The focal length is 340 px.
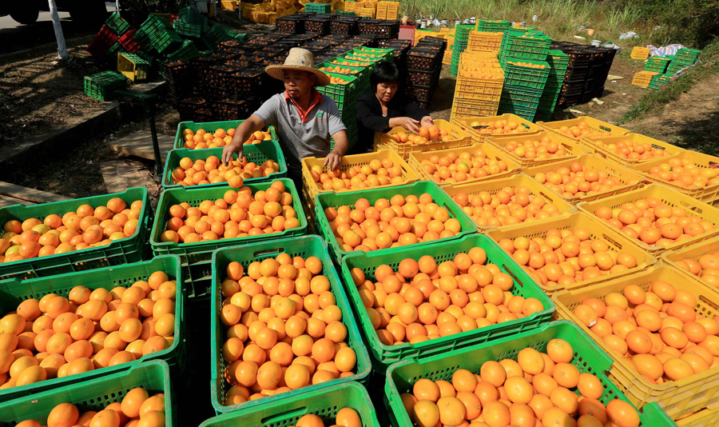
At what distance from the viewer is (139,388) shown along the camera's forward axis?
6.20ft

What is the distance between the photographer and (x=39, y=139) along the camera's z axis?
22.0 feet

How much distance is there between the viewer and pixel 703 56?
1431 cm

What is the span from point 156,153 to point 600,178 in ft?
22.6

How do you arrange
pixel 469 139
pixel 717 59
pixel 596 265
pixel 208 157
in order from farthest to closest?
1. pixel 717 59
2. pixel 469 139
3. pixel 208 157
4. pixel 596 265

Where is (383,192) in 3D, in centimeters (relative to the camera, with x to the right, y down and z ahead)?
(26, -23, 374)

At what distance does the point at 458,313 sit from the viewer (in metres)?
2.50

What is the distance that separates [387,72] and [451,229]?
2755mm

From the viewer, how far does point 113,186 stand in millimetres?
6086

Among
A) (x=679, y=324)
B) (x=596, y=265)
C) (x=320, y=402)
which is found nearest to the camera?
(x=320, y=402)

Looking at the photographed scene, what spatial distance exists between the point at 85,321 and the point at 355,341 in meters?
1.73

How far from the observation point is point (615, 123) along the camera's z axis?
32.6 ft

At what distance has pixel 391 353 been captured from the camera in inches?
80.1

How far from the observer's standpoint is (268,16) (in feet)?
74.4

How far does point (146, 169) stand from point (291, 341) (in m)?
6.00

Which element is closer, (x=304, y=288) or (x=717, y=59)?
(x=304, y=288)

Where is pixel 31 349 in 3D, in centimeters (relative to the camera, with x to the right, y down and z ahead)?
(-210, 87, 220)

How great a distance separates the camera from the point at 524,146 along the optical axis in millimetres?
5016

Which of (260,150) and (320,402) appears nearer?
(320,402)

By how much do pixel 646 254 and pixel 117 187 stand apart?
24.5 feet

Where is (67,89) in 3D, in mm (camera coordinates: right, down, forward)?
(-7604, -3214, 8961)

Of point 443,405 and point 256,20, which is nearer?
point 443,405

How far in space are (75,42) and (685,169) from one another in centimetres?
1720
